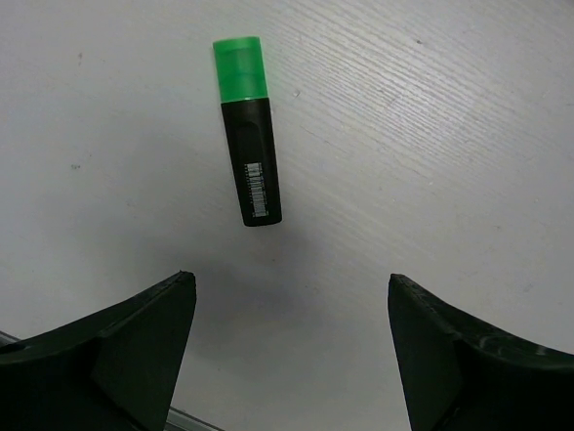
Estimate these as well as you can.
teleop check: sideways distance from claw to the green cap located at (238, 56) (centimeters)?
Looks like 3.1 cm left.
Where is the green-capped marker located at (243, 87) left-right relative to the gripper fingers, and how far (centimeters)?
Something like 2.9 cm left.
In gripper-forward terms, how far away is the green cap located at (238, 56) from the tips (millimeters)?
About 124 mm, forward only.
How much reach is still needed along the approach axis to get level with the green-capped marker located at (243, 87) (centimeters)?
That'd be 11.4 cm.
